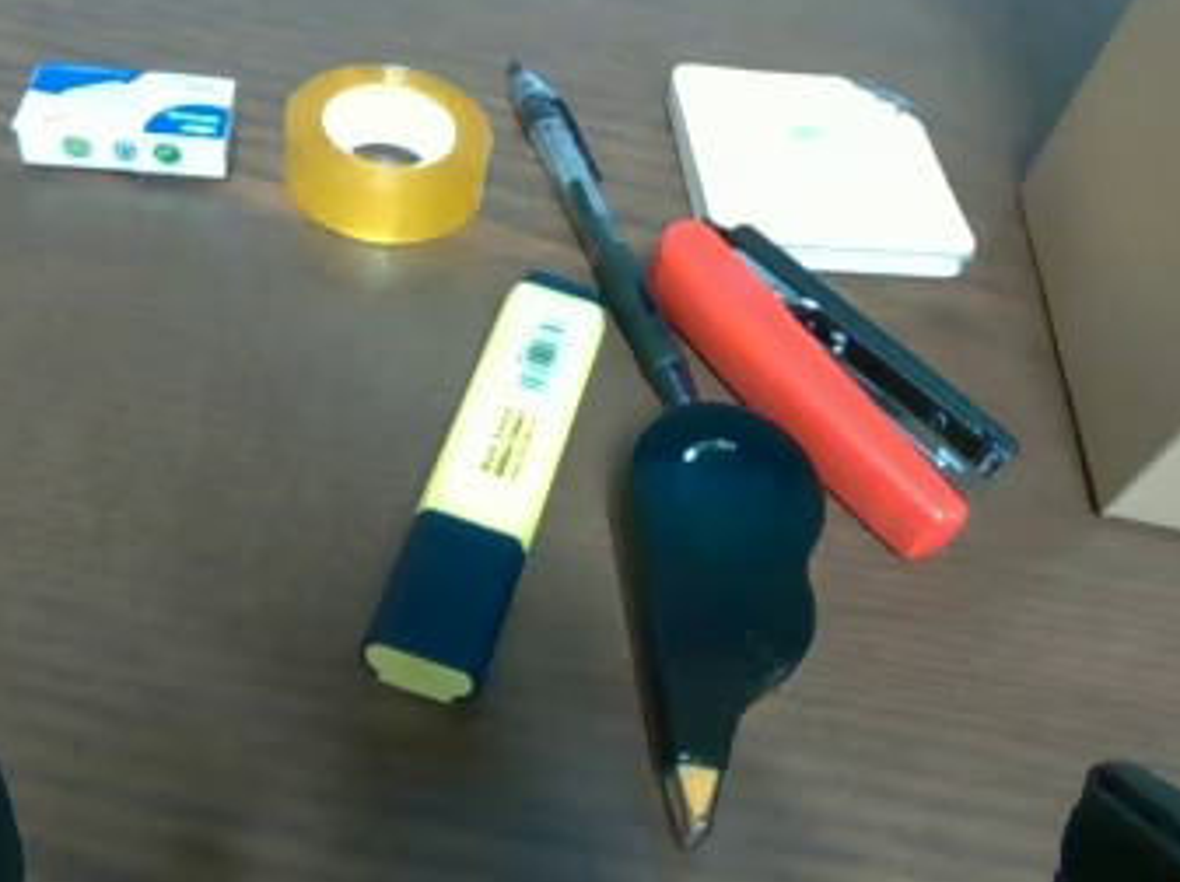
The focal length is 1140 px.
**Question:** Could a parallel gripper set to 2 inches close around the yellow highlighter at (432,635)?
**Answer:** Yes

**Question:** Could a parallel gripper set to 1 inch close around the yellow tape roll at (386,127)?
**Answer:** No

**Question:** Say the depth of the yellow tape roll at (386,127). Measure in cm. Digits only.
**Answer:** 31.2

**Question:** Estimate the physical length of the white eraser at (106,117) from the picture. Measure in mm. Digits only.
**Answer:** 53

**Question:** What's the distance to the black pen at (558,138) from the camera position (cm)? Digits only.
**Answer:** 32.9

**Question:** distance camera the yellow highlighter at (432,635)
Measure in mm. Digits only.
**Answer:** 216

